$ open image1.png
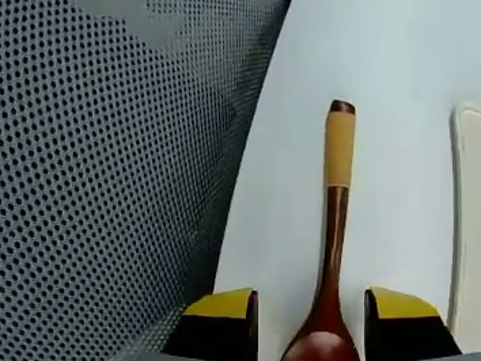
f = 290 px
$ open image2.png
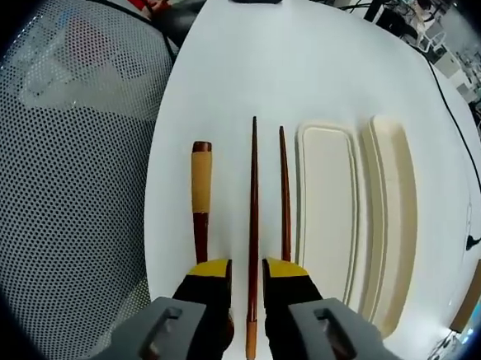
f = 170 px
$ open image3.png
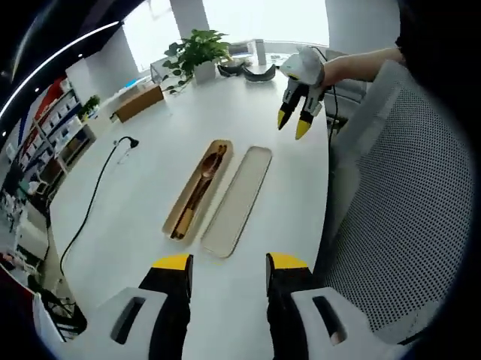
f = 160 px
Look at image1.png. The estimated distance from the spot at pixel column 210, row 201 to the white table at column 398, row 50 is 17.2 cm.
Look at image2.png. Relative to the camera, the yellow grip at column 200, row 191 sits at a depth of 12.9 cm.
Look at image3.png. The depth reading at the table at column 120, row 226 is 28.8 cm.
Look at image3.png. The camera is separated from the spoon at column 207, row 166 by 31.4 cm.
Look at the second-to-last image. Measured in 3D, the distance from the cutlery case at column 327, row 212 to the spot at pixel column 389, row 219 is 6.2 cm.
